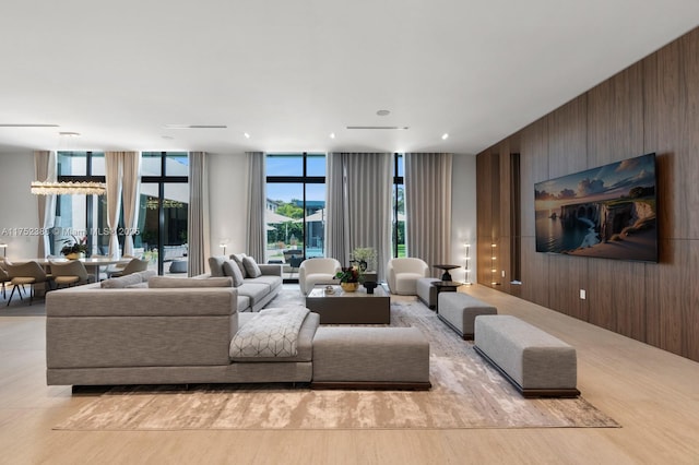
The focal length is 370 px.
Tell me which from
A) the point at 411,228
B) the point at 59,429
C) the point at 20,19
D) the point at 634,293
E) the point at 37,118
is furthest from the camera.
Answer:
the point at 411,228

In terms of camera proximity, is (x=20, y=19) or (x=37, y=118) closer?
(x=20, y=19)

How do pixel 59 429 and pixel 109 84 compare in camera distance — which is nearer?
pixel 59 429

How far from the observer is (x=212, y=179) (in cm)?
887

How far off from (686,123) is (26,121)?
30.4 ft

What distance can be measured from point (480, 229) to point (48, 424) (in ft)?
27.2

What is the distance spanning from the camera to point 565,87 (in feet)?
15.9

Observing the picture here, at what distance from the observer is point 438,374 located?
314cm

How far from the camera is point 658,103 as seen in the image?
387 centimetres

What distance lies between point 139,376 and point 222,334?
2.29ft

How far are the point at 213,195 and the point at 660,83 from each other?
8.26 meters

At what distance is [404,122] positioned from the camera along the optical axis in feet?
20.9

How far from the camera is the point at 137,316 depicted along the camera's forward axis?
2.79 meters

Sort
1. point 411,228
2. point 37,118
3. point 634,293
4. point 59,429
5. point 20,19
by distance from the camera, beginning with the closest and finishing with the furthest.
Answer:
point 59,429 → point 20,19 → point 634,293 → point 37,118 → point 411,228

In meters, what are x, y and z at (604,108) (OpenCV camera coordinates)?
(3.21, -1.56, 4.64)

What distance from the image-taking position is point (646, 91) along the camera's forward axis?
13.2ft

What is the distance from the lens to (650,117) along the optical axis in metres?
3.97

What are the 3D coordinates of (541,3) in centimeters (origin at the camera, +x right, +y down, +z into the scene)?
(161, -192, 309)

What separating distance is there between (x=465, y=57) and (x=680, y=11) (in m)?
1.81

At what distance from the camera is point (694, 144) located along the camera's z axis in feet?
11.5

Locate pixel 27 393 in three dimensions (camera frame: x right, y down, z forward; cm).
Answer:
(-249, 124, 285)

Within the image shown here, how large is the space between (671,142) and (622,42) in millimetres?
1129
